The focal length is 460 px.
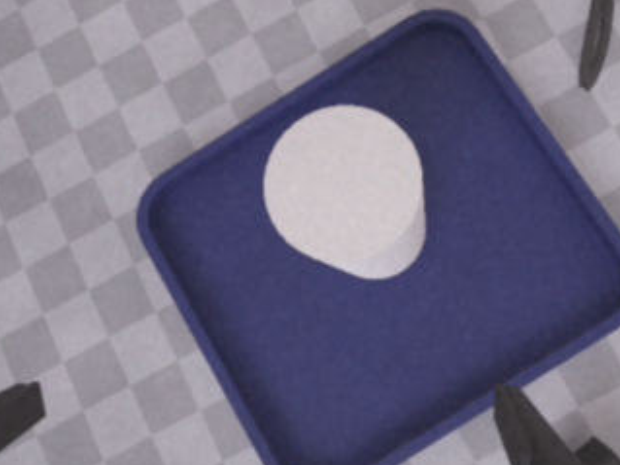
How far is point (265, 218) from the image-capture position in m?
0.222

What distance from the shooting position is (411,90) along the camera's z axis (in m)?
0.213

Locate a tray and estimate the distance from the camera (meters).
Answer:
[418,329], 0.195 meters

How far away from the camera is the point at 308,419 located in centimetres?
20.2

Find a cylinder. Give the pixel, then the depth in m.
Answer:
(348, 191), 0.131 m

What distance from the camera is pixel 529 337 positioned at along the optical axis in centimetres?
18.2

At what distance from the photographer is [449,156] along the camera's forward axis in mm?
203

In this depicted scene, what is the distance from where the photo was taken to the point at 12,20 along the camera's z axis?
0.913 feet
